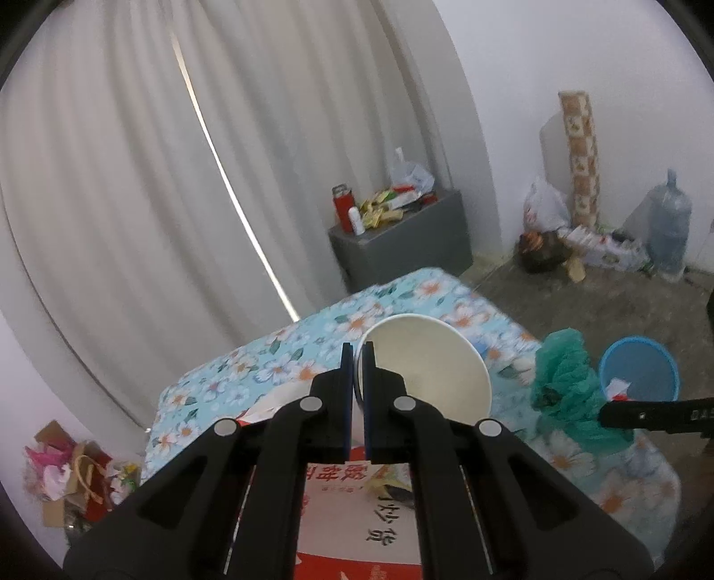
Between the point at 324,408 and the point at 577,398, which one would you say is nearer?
the point at 324,408

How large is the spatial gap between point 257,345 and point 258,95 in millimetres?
910

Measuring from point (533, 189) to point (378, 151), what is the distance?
0.858m

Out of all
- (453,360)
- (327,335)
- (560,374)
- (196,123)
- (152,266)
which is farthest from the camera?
(152,266)

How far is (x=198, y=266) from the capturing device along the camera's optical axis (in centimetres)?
97.8

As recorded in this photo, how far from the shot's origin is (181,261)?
3.050 ft

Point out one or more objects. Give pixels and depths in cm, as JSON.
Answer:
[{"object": "white paper cup", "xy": [426, 366], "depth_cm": 14.3}]

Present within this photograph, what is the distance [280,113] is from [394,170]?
59.6 cm

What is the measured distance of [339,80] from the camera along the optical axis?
1018mm

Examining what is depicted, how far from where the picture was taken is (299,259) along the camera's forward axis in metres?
1.130

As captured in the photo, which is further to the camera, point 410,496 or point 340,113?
point 340,113

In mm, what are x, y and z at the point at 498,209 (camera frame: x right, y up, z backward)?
(664, 357, -1153)

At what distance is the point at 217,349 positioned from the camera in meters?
1.101

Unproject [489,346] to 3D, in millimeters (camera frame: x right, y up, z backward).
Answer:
(169, -80, -321)

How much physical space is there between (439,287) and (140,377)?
1325 mm

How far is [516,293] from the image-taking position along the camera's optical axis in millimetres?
1055

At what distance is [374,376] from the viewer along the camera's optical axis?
0.097m

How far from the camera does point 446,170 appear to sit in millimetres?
1306
